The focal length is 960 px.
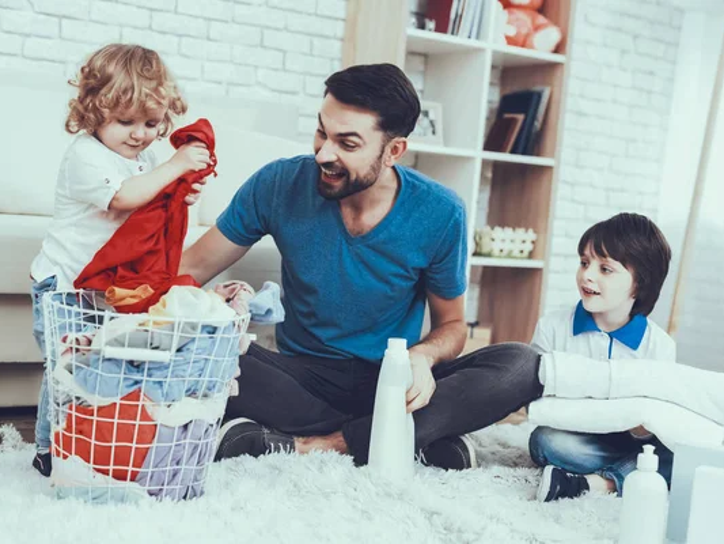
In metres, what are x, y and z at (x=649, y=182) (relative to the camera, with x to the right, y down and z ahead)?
(1.29, -0.40, 4.28)

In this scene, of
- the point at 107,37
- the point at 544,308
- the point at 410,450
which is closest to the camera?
the point at 410,450

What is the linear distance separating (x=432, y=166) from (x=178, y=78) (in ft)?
3.25

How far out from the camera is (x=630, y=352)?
6.52 feet

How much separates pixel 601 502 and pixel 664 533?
25 centimetres

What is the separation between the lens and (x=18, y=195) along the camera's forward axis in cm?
244

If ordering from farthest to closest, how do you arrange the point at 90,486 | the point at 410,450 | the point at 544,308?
the point at 544,308, the point at 410,450, the point at 90,486

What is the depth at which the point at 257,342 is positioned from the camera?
230 cm

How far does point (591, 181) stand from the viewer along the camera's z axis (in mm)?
4092

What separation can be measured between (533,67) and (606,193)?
0.78 m

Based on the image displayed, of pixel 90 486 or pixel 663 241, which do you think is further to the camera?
pixel 663 241

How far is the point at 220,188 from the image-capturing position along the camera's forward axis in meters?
2.68

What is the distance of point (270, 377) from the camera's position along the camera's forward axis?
1895 millimetres

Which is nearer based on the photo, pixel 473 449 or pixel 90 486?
pixel 90 486

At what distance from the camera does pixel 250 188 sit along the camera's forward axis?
6.70 feet

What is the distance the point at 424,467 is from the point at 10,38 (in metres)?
1.86

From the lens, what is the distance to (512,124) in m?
3.56

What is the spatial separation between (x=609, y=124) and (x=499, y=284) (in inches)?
35.7

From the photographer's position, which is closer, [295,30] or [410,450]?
[410,450]

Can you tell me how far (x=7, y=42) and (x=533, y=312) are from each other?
2029 millimetres

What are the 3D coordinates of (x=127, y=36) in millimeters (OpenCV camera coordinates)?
(-744, -746, 3037)

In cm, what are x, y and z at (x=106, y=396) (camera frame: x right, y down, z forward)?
(-38, 19, 144)

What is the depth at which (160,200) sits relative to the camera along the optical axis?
168 cm
